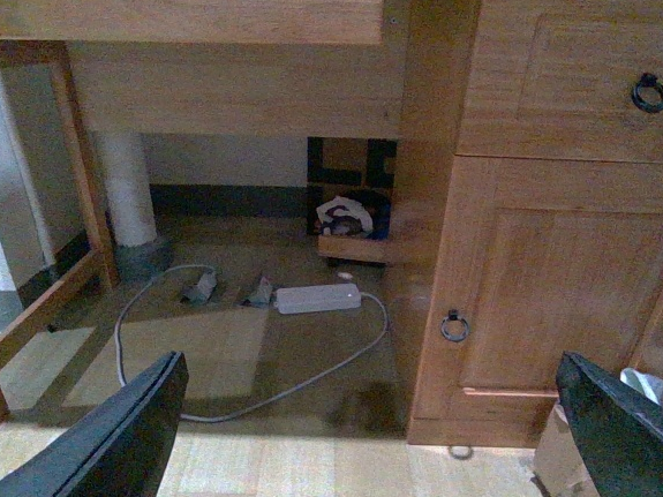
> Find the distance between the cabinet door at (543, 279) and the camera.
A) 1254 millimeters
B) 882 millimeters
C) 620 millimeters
C
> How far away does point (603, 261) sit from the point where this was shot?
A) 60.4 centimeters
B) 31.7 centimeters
A
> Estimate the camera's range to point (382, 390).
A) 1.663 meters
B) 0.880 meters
B
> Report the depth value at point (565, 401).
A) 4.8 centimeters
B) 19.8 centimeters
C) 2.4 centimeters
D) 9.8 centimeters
D
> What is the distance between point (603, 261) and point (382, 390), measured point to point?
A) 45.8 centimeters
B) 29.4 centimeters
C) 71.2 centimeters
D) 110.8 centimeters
A
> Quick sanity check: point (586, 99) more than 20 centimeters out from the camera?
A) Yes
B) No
A
